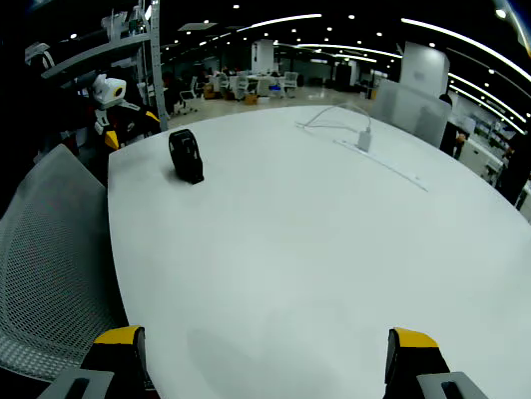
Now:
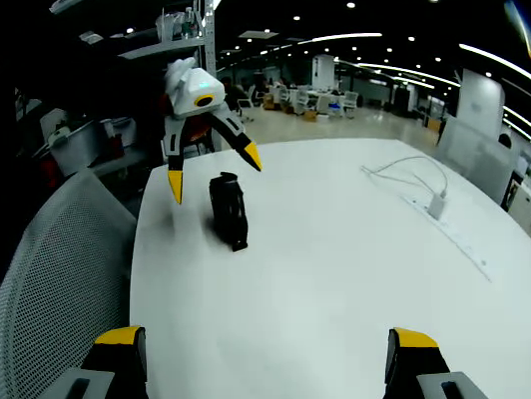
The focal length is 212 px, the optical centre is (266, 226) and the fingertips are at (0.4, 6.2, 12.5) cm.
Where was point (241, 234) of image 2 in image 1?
[197, 170]
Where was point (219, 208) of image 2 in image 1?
[178, 154]
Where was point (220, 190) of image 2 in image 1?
[178, 139]
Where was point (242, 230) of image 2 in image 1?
[198, 167]
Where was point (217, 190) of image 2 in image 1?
[175, 141]
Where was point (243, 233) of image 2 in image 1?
[199, 170]
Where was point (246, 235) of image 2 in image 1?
[202, 171]
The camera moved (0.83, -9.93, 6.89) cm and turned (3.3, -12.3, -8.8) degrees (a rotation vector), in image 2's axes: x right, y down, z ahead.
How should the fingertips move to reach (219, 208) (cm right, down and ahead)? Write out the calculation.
In image 1: (178, 154)
Lens distortion: too large to triangulate
Depth ≈ 30.9 cm
Right of the camera ≈ -7.0 cm
Down from the camera ≈ -2.7 cm
From the fingertips = (right, down, depth) − fingertips = (-7.0, -2.7, 30.9) − (0.4, 6.2, 12.5) = (-7.4, -8.9, 18.4) cm
Between the fingers? no
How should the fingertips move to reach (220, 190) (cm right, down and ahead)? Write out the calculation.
In image 1: (178, 139)
Lens distortion: too large to triangulate
Depth ≈ 30.3 cm
Right of the camera ≈ -6.8 cm
Down from the camera ≈ -5.3 cm
From the fingertips = (right, down, depth) − fingertips = (-6.8, -5.3, 30.3) − (0.4, 6.2, 12.5) = (-7.2, -11.5, 17.8) cm
Between the fingers? no
